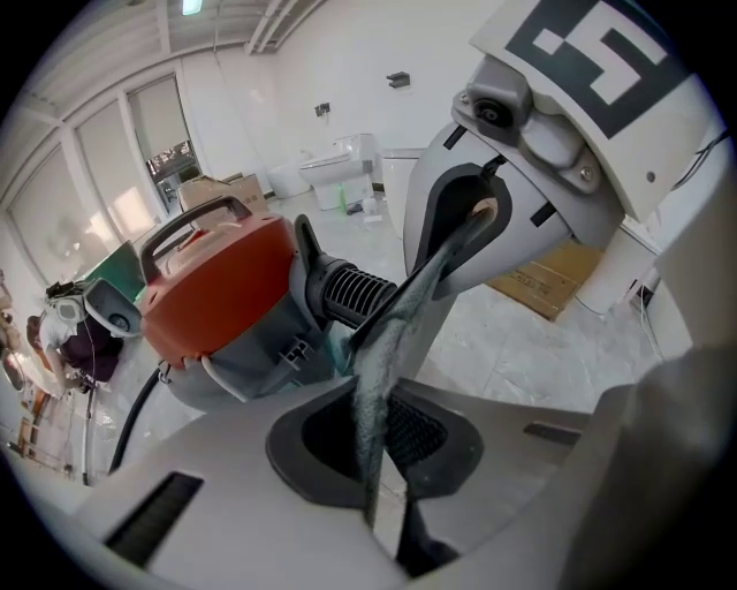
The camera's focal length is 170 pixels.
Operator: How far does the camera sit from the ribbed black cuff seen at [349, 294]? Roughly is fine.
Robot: 5 inches
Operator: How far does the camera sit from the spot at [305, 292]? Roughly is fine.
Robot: 6 inches
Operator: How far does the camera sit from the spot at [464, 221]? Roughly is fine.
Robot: 4 inches
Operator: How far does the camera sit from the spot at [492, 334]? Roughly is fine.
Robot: 19 inches
